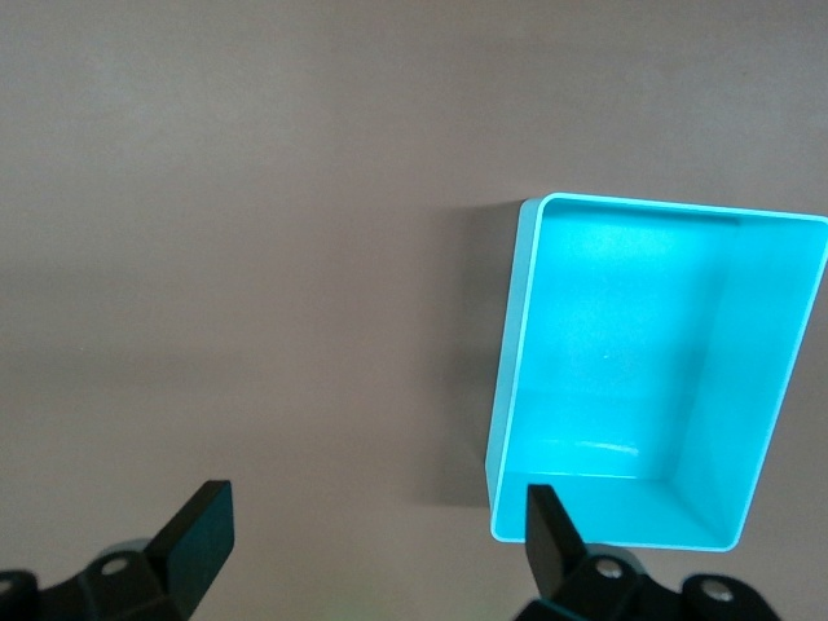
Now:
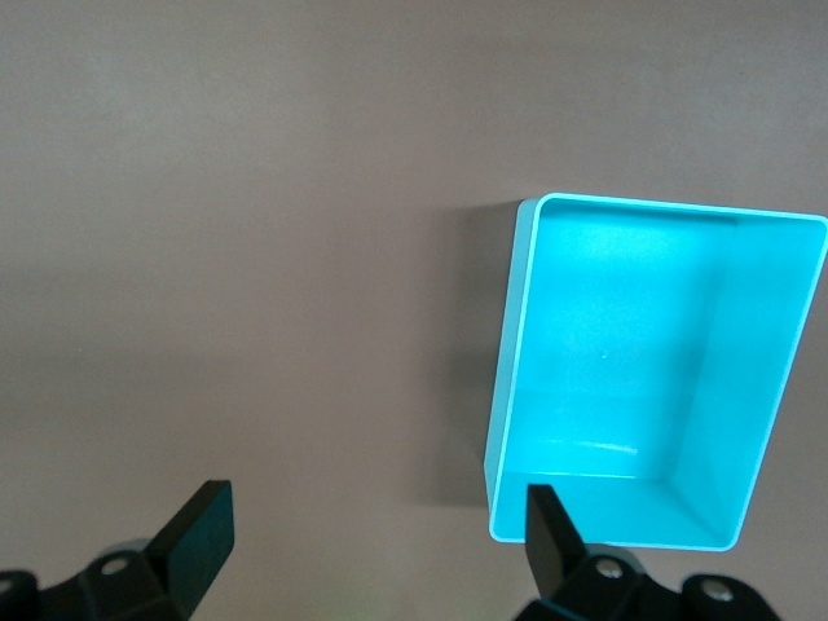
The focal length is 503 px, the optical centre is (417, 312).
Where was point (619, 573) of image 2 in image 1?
on the gripper
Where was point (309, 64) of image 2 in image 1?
[312, 62]
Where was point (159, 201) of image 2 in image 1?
[161, 199]
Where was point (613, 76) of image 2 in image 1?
[616, 76]
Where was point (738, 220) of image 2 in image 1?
[740, 221]
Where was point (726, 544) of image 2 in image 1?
[727, 544]
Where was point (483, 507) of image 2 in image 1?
[484, 507]
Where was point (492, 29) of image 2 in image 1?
[495, 28]
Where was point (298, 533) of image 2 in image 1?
[299, 532]
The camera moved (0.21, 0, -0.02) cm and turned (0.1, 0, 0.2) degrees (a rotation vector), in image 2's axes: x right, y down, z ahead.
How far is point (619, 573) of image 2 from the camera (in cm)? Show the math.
Same point in image 1: it moves with the camera, so can't triangulate
Depth ≈ 10.2 cm
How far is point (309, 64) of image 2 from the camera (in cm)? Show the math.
Same point in image 1: (312, 62)
Lens distortion: small
Corrected for the turn = (312, 62) rotated by (-0.1, 0, -0.2) degrees = (311, 63)
Disparity in x = 311 - 309 = 2 px, too small to triangulate
Depth ≈ 44.6 cm
